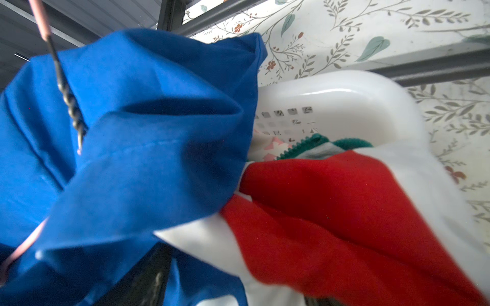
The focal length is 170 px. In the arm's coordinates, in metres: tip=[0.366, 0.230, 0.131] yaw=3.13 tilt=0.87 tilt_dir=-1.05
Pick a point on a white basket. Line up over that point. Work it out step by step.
White basket: at (346, 103)
Spot straight below the gripper: (294, 223)
Offset right in the image ≈ 0.062 m
Offset up in the image ≈ 0.081 m
Image right, in the arm's axes = (cos(yaw), sin(yaw)) = (cos(3.13), sin(3.13)) = (-1.000, 0.012)
Image up, in the arm's axes = (-sin(yaw), cos(yaw)) = (-0.012, -1.000)
Move = offset right * image right + offset up * image up = 0.062 * (-1.000, 0.012) + 0.081 * (-0.012, -1.000) = (-0.063, -0.080) m
Goal = tip + move = (0.366, 0.230) + (-0.063, -0.080) = (0.303, 0.150) m
Length of the move = sqrt((-0.063)^2 + (-0.080)^2) = 0.102 m
Lined up already (within 0.02 m)? 0.102 >= 0.02, so no
